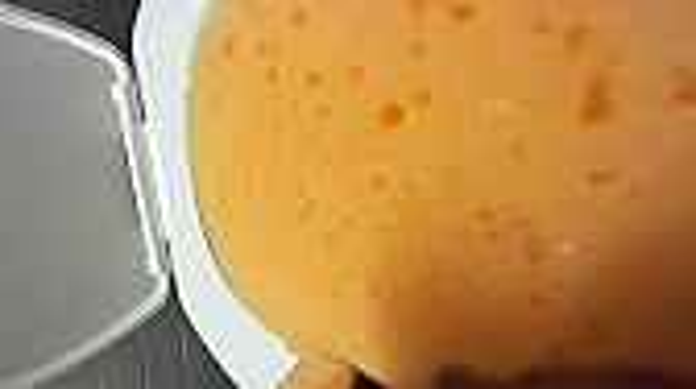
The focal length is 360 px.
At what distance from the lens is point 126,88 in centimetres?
35.8

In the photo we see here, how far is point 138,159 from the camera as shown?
36.1 centimetres

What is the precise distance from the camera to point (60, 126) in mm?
358

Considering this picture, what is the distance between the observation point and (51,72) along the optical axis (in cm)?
34.8

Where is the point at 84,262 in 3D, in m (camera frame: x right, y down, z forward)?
(-0.268, 0.069, 0.380)

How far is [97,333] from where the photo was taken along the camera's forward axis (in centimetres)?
37.6

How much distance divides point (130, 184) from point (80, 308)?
14.0cm

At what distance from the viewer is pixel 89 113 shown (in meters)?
0.36

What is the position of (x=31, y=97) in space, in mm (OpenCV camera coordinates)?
(-295, -97, 345)

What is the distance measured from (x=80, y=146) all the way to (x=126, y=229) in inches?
3.75

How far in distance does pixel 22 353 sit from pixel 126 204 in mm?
167

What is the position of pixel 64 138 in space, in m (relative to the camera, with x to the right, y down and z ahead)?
(-0.275, -0.060, 0.361)

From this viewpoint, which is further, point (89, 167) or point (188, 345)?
point (188, 345)

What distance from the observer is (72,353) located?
36.2cm

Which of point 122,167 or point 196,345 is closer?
point 122,167

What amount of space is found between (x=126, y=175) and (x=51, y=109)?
91 millimetres

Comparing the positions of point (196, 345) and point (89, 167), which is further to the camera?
point (196, 345)

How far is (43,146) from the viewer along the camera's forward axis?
1.167 ft

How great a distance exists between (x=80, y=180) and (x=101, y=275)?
10.3 centimetres

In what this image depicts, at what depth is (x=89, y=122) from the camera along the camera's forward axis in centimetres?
36.5

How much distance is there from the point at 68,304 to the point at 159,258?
10.1cm
